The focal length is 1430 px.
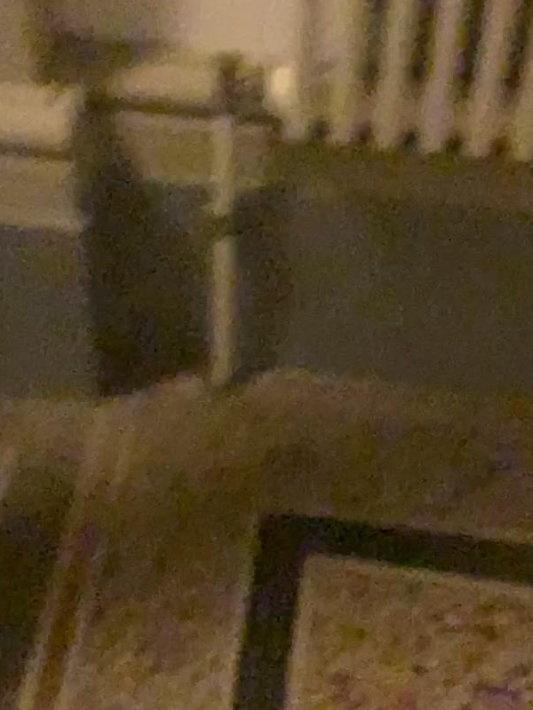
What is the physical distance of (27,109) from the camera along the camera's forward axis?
149cm

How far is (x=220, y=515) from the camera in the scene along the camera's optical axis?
1658 mm

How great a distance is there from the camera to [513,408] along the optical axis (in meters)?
1.76

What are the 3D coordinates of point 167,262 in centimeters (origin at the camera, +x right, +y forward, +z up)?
(-12, 172, 11)

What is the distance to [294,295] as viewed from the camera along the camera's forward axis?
174 centimetres

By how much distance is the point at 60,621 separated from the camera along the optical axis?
1.54 meters

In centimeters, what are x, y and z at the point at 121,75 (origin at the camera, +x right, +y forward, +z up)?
(-16, 154, 30)

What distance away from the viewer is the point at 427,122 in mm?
1430

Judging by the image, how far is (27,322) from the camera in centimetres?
167

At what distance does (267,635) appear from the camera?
1.54 meters

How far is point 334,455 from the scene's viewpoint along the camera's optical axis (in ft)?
5.68
